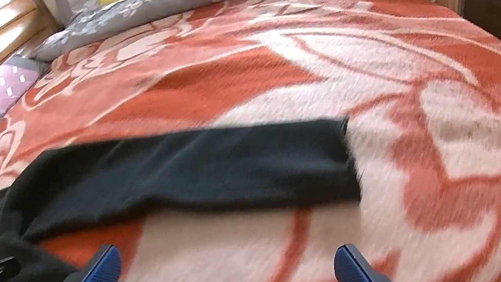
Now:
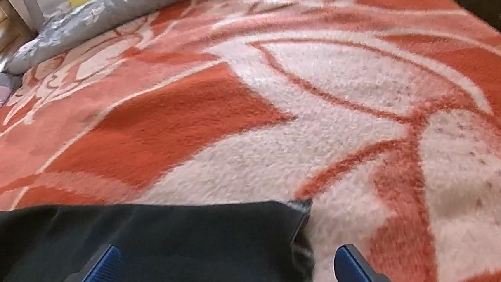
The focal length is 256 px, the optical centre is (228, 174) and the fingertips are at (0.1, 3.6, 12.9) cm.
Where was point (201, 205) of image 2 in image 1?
[262, 125]
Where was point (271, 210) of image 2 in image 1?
[320, 124]
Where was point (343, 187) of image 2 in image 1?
[368, 116]
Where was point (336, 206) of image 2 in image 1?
[364, 125]
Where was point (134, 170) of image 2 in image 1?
[195, 113]
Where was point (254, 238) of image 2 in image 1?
[309, 140]
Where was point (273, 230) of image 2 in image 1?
[324, 134]
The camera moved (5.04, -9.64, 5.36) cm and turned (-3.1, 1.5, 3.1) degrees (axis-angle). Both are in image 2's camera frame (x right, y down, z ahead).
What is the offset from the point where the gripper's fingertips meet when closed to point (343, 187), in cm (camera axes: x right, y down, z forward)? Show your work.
Match in image 1: (368, 116)
Lens distortion: too large to triangulate
Depth by eye ~ 19.4 cm
Right of the camera ~ 9.4 cm
Down from the camera ~ 1.1 cm
Offset = (right, down, depth) - fingertips = (9.4, 1.1, 19.4) - (0.1, 3.6, 12.9) = (9.3, -2.5, 6.5) cm
Between the fingers? no
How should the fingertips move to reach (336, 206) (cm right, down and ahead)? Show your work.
Match in image 1: (364, 125)
Lens distortion: too large to triangulate
Depth by eye ~ 18.6 cm
Right of the camera ~ 8.4 cm
Down from the camera ~ 2.5 cm
Offset = (right, down, depth) - fingertips = (8.4, 2.5, 18.6) - (0.1, 3.6, 12.9) = (8.3, -1.1, 5.7) cm
Between the fingers? no
